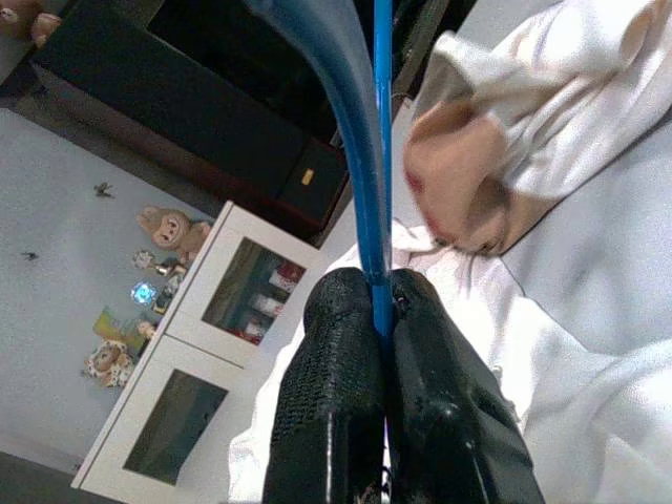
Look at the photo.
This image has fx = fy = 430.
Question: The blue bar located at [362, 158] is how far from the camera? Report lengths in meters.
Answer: About 0.061 m.

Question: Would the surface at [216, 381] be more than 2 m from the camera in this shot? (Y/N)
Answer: N.

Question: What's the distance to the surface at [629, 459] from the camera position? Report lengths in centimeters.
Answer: About 11.5 cm.

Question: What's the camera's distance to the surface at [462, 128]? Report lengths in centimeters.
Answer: About 23.9 cm.

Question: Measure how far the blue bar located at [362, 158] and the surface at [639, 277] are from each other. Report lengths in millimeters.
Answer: About 167 mm.

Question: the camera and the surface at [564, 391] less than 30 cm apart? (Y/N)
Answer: Y.

